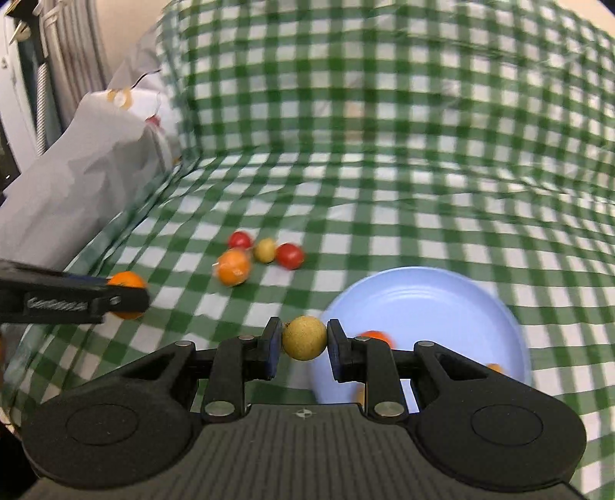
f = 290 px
- Suppose a depth sensor read the orange-yellow fruit @ x=233, y=266 as exactly as far away as the round yellow fruit @ x=304, y=337, and the reading for the round yellow fruit @ x=304, y=337 was accurate. Was the reading for the orange-yellow fruit @ x=233, y=266 too low or too high?
= too low
- Which would a tape measure from the camera show a smaller reading for, the round yellow fruit @ x=304, y=337 or the orange-yellow fruit @ x=233, y=266?
= the round yellow fruit
